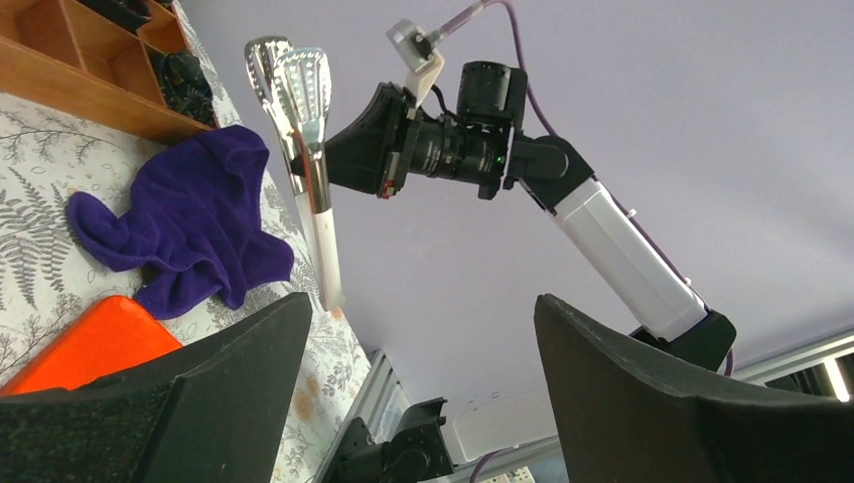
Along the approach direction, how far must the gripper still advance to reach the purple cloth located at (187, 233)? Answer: The fingertips would draw level with the purple cloth located at (187, 233) after a forward move of 199 millimeters.
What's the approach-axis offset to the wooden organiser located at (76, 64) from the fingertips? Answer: Only counting the approach direction, the wooden organiser located at (76, 64) is forward of the fingertip plane by 264 millimeters.
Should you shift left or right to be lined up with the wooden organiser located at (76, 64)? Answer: To reach the wooden organiser located at (76, 64), the hand has to go left.
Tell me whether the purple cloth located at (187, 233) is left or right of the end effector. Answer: To reach the purple cloth located at (187, 233), the hand has to go left.
